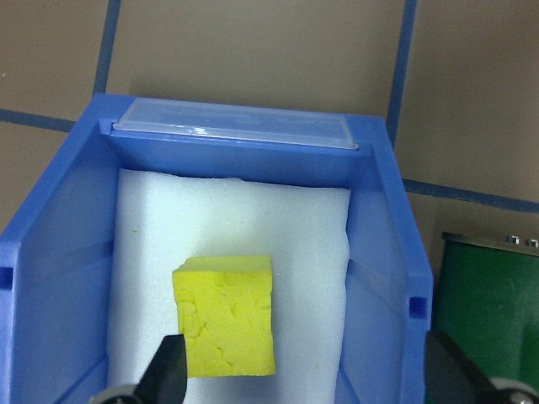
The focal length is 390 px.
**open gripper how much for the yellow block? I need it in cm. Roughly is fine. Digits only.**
5

